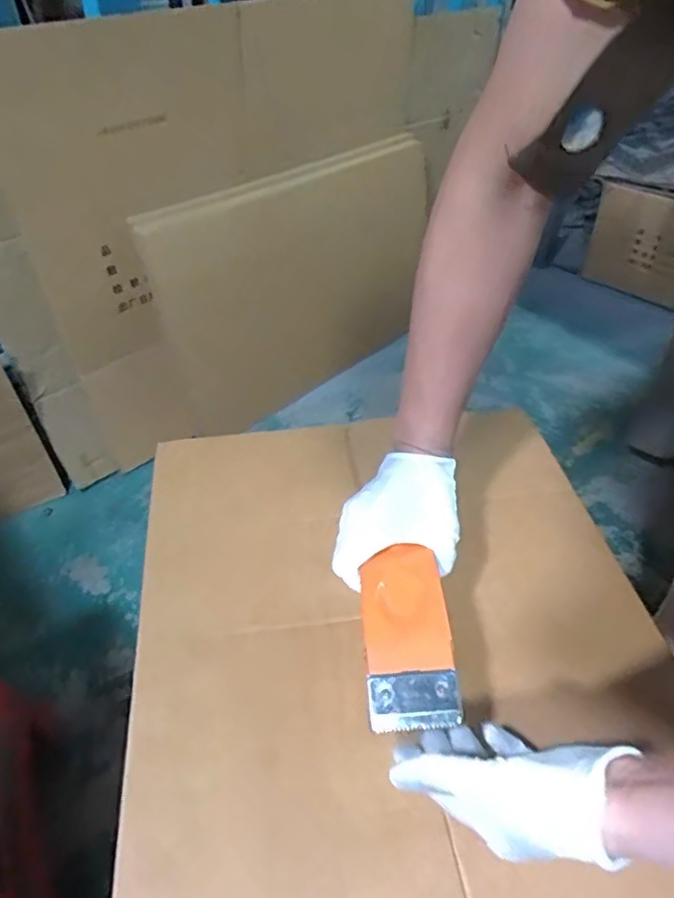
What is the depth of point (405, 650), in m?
0.387
